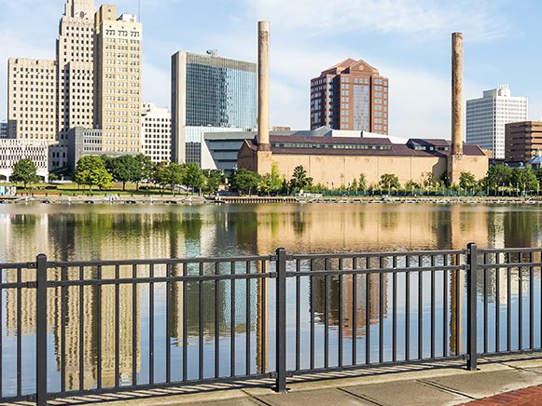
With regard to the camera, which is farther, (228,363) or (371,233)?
(371,233)

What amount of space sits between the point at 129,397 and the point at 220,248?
4022 centimetres

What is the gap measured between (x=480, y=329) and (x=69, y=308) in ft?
41.8

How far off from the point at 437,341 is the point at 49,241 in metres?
38.1

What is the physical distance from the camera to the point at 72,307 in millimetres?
28178

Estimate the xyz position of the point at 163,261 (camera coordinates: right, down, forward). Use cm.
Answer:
(-111, 61, 969)

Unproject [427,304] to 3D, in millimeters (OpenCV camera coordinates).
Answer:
(4661, 3040, 26097)

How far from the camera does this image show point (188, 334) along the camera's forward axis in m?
23.0

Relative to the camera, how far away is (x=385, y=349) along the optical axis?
18305 mm

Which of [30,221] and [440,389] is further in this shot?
[30,221]

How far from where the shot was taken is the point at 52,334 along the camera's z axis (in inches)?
874

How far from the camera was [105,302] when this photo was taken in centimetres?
2868

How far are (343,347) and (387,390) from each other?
9336mm

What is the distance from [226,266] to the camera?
125 feet

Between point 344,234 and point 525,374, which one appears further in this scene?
point 344,234

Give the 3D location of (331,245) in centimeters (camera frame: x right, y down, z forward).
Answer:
(370, 255, 5333)

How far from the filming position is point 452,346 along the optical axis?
16.4 m

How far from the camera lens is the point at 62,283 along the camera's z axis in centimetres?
933

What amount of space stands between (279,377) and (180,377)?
696cm

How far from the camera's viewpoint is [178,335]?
2203cm

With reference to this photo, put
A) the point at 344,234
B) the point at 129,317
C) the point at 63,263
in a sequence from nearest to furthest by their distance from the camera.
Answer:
the point at 63,263 < the point at 129,317 < the point at 344,234

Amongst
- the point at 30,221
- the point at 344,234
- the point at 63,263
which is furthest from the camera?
the point at 30,221

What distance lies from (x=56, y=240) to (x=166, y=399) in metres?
45.9
